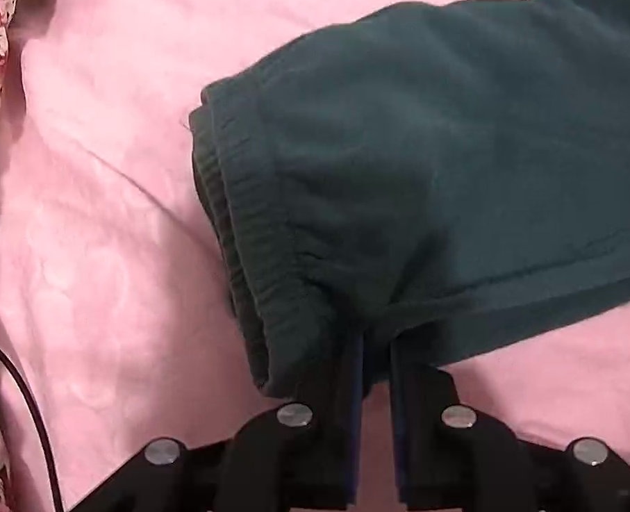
The ribbed elastic waistband @ (x=258, y=183) is how far from the camera? Answer: 13.3 centimeters or so.
Judging by depth only, is pixel (x=619, y=403) nearer to the viewer than pixel (x=162, y=189)? Answer: Yep
How far is it from pixel (x=165, y=405) over to the ribbed elastic waistband @ (x=258, y=183)? Answer: roughly 8.4 centimeters
camera to pixel (x=553, y=487) longer than camera to pixel (x=83, y=377)? Answer: Nope
Pixel (x=322, y=348) — depth? Answer: It's 12.2 centimeters away.
Compute the norm of the vector from pixel (x=322, y=348) to pixel (x=619, y=403). Answer: The distance is about 10.8 centimeters.
How far does pixel (x=165, y=405) lie from the point of view of this shot? Answer: Estimated at 13.8 centimeters.
Range to pixel (x=30, y=257)? Answer: Its depth is about 16.5 centimeters.
